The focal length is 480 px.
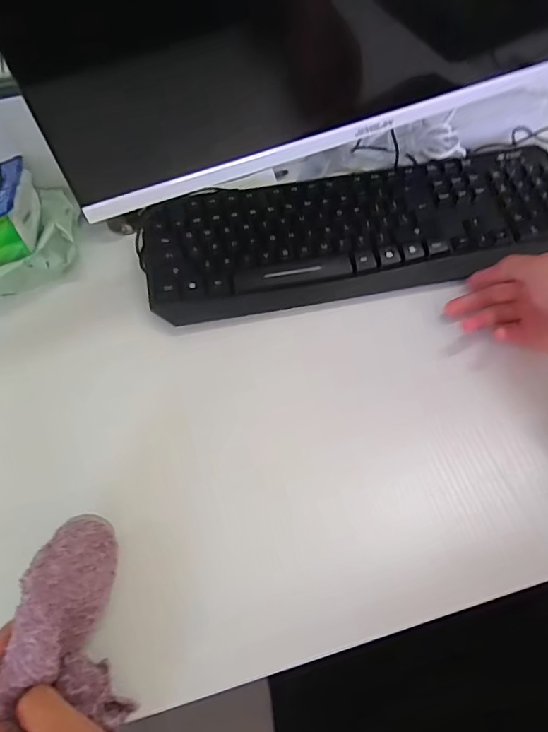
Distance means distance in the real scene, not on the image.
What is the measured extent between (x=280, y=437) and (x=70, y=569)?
0.236m

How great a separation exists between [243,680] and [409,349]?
1.086ft

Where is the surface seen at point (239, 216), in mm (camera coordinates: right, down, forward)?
(-34, -149, 491)

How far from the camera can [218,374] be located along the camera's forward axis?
47.2 centimetres

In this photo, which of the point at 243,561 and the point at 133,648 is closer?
the point at 133,648

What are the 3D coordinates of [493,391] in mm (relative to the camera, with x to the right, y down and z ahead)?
(193, 23, 413)

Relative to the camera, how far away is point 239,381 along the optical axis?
47.6 centimetres

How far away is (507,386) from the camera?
405 mm

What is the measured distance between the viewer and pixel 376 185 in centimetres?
50.4

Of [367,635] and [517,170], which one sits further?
[517,170]

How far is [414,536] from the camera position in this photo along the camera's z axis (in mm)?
441

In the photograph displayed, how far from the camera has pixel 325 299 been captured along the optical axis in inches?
18.28

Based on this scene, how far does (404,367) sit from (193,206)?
26.7 centimetres

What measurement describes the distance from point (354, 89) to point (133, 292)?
36.6 centimetres

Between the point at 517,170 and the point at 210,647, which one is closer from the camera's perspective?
the point at 210,647

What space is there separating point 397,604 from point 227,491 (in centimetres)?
19.1

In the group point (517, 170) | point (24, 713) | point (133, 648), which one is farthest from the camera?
point (517, 170)

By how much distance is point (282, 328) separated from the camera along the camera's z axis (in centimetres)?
47.4

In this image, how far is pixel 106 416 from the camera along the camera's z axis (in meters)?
0.439

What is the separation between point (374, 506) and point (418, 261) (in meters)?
0.242

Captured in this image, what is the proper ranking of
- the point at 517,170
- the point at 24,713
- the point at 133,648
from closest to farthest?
the point at 24,713 < the point at 133,648 < the point at 517,170

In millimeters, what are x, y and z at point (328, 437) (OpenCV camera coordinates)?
(55, 72, 478)

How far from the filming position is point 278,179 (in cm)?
56.1
